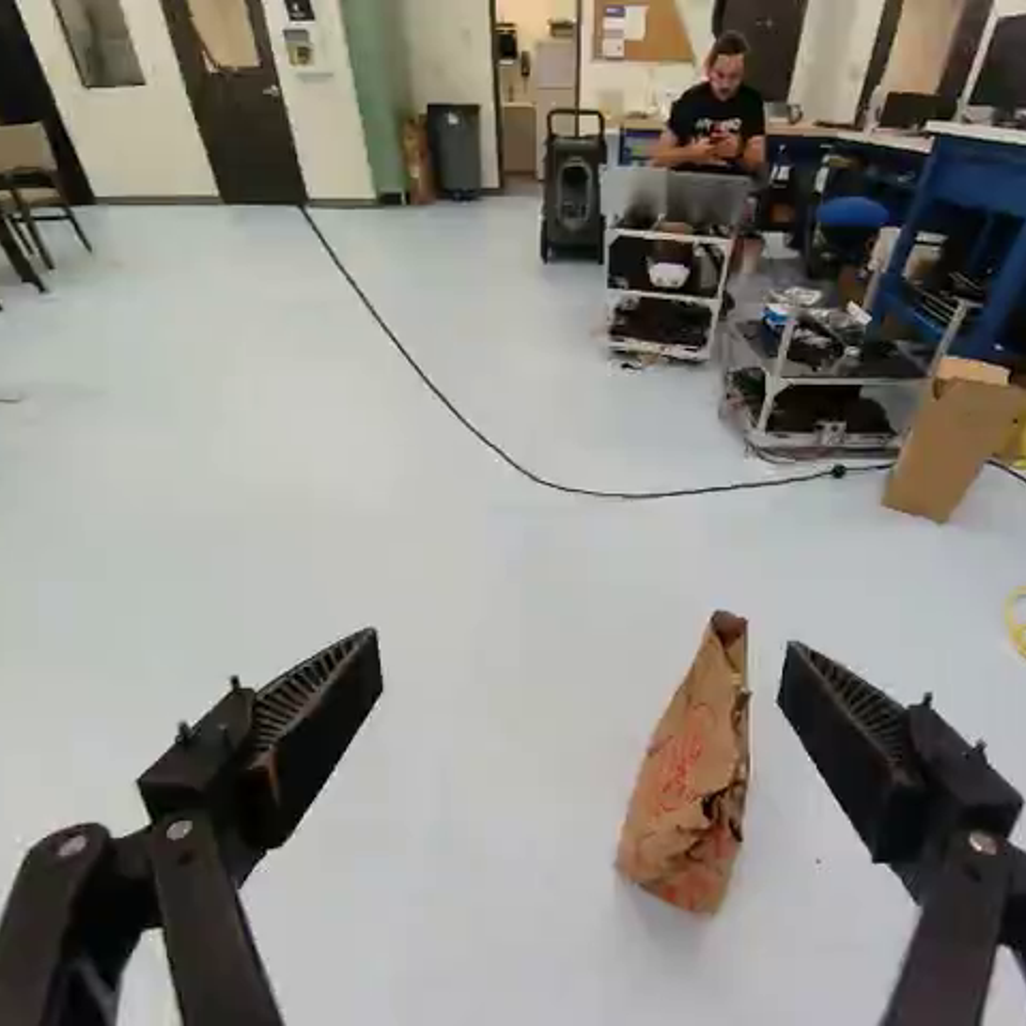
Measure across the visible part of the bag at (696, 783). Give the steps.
Physical size ≈ 46.0 cm
Edges: (661, 898), (747, 623)
Apparent size = √((747 − 661)² + (898 − 623)²) = 288 px
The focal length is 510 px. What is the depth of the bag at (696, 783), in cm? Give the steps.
Depth = focal length × physical size / apparent size = 510 × 46.0 / 288 = 81.5 cm
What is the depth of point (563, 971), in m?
0.767
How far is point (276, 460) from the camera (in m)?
1.781
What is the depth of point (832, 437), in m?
1.815
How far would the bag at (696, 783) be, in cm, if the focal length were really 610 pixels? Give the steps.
Depth = focal length × physical size / apparent size = 610 × 46.0 / 288 = 97.4 cm
